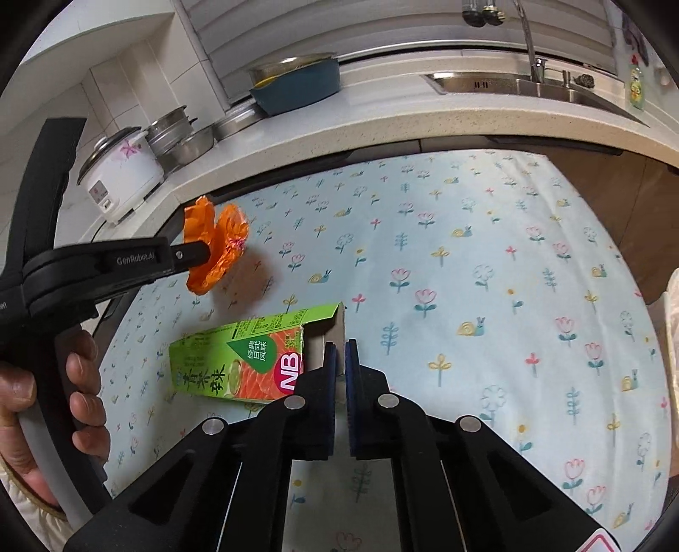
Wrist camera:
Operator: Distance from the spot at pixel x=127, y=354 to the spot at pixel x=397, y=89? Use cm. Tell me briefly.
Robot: 69.8 centimeters or so.
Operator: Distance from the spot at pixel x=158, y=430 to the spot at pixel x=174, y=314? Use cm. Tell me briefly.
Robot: 15.3 centimeters or so.
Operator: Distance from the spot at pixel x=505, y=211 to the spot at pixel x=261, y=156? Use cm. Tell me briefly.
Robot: 36.7 centimeters or so.
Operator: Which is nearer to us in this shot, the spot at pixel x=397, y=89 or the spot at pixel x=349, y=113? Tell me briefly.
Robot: The spot at pixel x=349, y=113.
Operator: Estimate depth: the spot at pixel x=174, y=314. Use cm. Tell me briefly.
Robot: Close to 28.5 centimeters.
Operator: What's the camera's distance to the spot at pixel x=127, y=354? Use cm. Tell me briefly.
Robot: Roughly 27.0 centimeters.
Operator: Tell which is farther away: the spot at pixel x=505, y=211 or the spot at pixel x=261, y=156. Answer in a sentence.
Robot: The farther one is the spot at pixel x=261, y=156.
